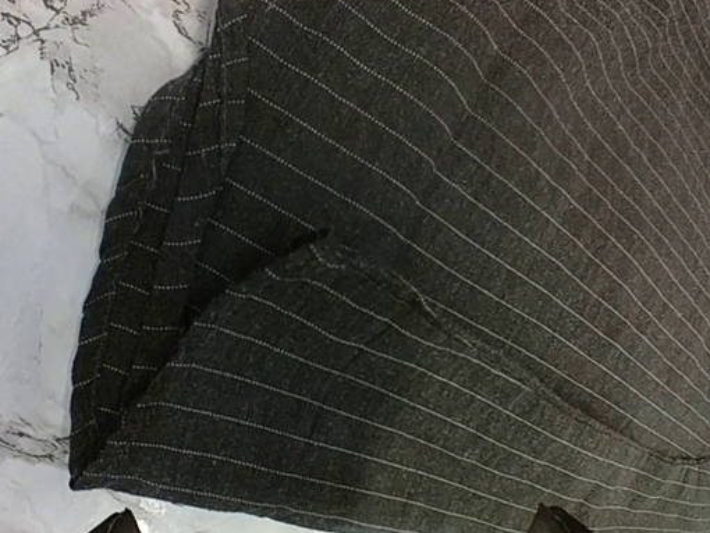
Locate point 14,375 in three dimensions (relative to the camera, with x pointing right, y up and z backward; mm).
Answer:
(-98, -30, -108)

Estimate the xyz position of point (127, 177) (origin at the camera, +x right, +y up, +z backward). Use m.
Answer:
(-0.059, 0.024, -0.111)

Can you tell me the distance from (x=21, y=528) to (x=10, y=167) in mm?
115

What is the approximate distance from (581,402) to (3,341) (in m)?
0.21

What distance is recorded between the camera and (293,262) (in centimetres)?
12.5

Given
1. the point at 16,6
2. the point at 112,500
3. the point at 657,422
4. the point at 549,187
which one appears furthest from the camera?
the point at 657,422

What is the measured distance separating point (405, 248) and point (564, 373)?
0.09 metres

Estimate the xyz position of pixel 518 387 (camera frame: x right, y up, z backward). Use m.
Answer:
(0.061, -0.044, -0.164)

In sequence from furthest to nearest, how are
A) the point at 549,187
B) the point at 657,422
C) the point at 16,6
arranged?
1. the point at 657,422
2. the point at 549,187
3. the point at 16,6

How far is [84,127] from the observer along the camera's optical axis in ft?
0.36

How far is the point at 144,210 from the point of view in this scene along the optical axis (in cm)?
11.2

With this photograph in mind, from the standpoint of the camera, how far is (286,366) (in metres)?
0.13

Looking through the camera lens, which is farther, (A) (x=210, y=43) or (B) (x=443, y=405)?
(B) (x=443, y=405)

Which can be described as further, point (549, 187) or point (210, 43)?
point (549, 187)

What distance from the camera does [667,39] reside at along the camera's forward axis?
178 millimetres

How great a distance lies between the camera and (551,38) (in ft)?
0.47

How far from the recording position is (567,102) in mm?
154

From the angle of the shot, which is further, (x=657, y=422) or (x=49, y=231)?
(x=657, y=422)

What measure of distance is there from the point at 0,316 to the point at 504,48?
0.570 ft

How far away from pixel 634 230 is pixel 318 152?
146 millimetres

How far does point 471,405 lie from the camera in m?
0.16

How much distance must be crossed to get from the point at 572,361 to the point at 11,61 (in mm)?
221

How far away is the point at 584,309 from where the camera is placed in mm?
173
